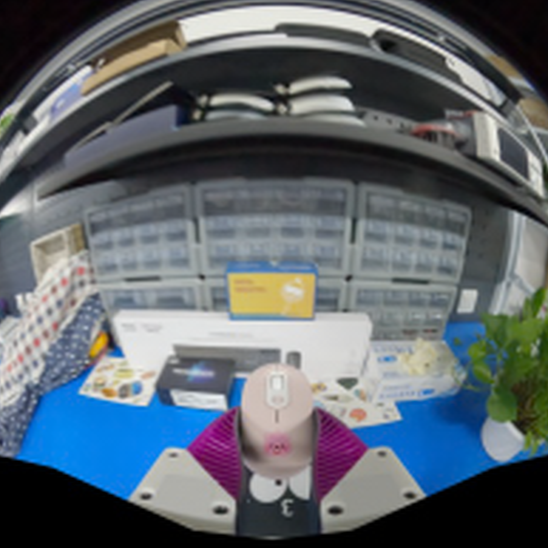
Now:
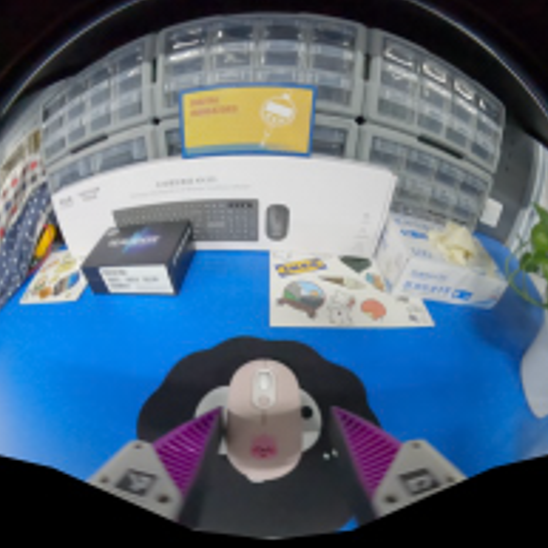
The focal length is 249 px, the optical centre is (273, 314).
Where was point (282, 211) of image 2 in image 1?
[297, 356]
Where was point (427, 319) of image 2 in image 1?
[396, 415]
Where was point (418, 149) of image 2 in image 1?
[392, 289]
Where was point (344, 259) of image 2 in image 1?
[339, 381]
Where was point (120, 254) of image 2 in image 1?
[186, 381]
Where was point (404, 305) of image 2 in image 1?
[380, 408]
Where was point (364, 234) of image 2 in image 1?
[352, 363]
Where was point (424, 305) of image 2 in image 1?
[395, 406]
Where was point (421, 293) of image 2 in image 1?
[393, 398]
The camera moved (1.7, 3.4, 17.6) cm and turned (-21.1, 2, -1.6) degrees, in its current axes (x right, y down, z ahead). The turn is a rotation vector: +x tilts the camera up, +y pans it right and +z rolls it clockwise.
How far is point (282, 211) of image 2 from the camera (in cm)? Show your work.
Same point in image 1: (297, 356)
Lens distortion: too large to triangulate
Depth ≈ 30.2 cm
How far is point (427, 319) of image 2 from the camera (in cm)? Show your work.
Same point in image 1: (396, 415)
Lens distortion: too large to triangulate
Depth ≈ 28.1 cm
